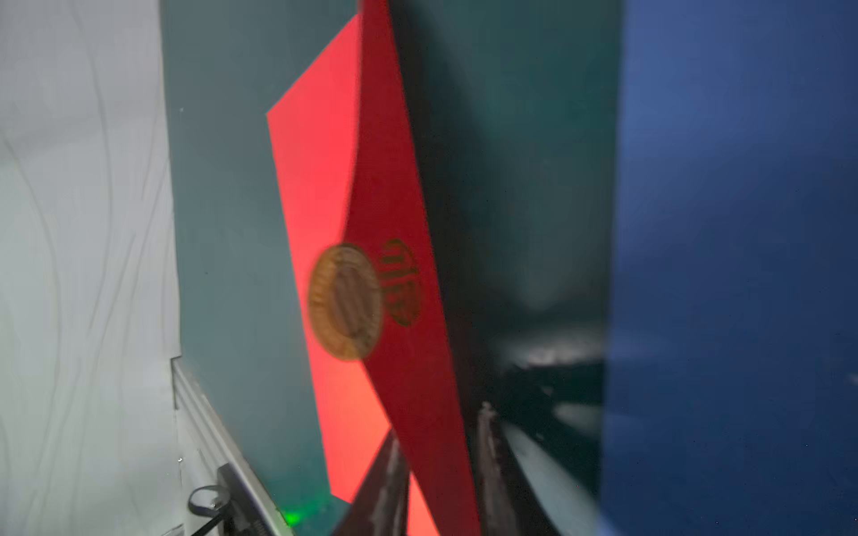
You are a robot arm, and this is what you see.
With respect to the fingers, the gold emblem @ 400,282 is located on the left.
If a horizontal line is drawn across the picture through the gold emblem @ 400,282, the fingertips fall below it.
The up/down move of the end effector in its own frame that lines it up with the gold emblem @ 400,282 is 5 cm up.
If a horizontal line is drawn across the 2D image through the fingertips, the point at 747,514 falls below it.
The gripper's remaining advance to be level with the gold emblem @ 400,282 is 1 cm.
